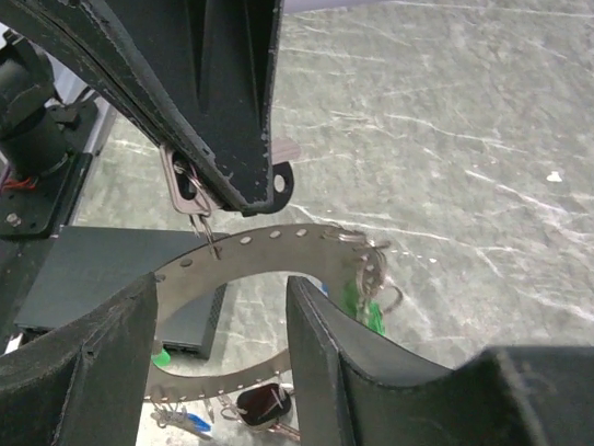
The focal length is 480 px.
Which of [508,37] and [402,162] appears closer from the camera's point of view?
[402,162]

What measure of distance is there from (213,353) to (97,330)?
0.269 m

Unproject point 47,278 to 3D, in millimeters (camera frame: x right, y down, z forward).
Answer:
(-209, 47, 374)

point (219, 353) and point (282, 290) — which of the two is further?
point (282, 290)

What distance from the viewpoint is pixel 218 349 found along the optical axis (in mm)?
352

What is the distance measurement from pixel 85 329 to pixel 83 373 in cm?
1.9

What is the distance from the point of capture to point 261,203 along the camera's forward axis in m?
0.146

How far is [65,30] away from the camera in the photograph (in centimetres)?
11.0

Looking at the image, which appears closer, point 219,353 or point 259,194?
point 259,194

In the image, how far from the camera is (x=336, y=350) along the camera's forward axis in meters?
0.085

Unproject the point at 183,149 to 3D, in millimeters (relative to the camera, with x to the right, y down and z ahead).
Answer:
(-32, -21, 131)

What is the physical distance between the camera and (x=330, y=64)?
562mm

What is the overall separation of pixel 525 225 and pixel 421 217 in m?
0.079

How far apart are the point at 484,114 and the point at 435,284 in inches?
7.97

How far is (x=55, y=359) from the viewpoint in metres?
0.077

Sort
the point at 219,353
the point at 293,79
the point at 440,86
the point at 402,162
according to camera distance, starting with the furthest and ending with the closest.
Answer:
the point at 293,79, the point at 440,86, the point at 402,162, the point at 219,353

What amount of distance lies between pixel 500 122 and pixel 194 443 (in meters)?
0.393

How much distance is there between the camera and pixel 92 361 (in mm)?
81

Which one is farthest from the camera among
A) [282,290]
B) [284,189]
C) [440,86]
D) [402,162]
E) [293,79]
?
[293,79]

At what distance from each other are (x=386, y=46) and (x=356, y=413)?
564 mm

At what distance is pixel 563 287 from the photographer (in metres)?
0.364

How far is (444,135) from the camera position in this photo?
1.547 feet

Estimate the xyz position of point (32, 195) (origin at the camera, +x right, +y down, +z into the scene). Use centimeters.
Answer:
(-27.2, -2.8, 45.8)
